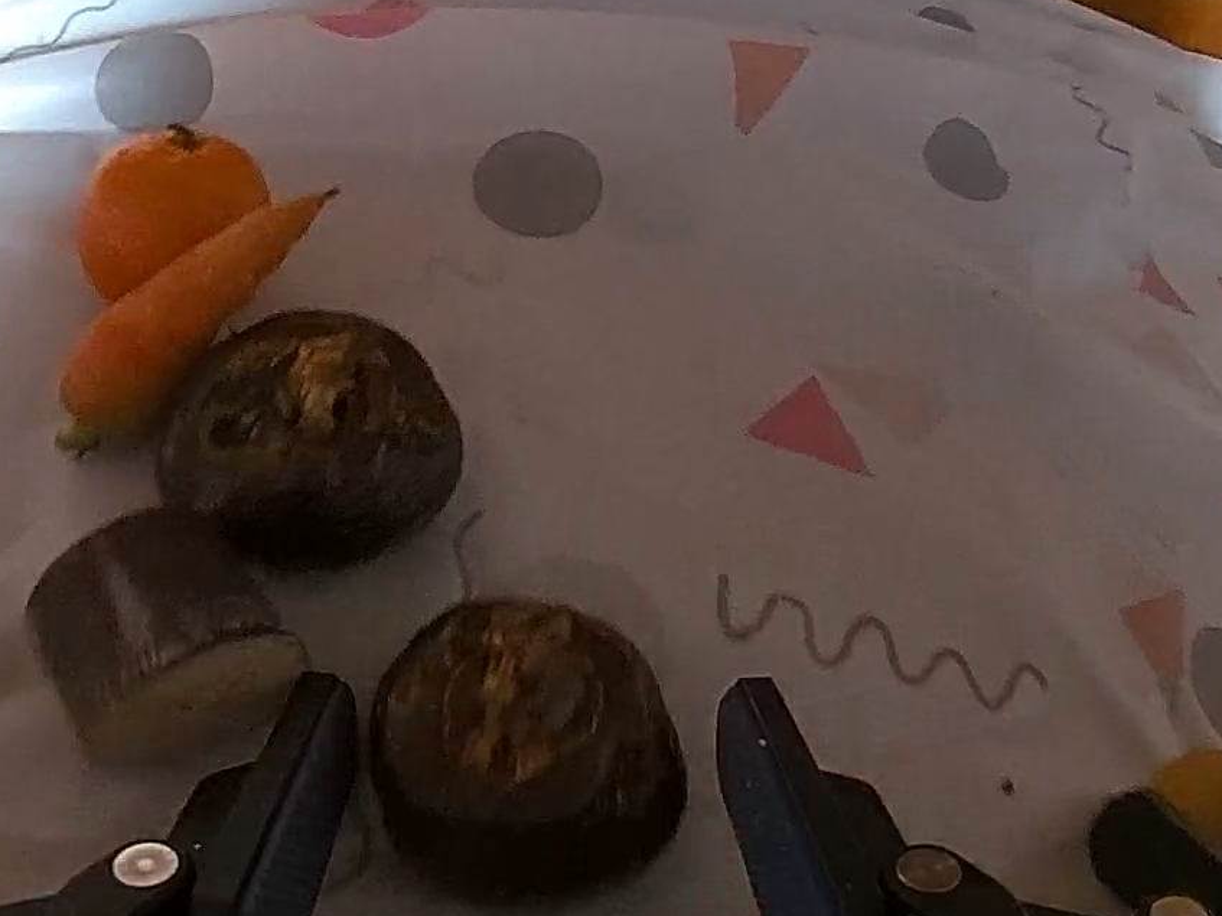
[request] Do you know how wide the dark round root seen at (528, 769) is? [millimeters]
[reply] approx. 40 mm
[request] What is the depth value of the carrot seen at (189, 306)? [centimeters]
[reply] approx. 13.6 cm
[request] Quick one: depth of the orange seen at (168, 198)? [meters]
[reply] approx. 0.143 m
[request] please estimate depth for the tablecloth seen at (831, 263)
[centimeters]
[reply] approx. 20.5 cm
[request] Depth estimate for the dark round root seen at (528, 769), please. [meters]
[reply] approx. 0.102 m
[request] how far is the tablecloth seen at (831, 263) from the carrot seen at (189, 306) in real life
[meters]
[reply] approx. 0.148 m
